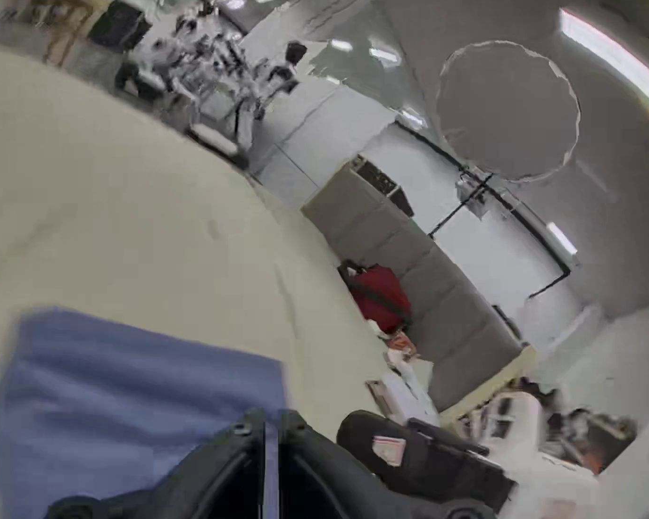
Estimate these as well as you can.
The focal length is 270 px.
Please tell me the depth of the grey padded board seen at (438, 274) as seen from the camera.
93.0 cm
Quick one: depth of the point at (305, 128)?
318.9 cm
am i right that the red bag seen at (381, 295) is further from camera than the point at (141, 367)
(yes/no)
yes
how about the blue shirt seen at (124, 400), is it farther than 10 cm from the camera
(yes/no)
yes
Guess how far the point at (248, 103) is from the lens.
217.8 cm
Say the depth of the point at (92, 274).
18.9 cm
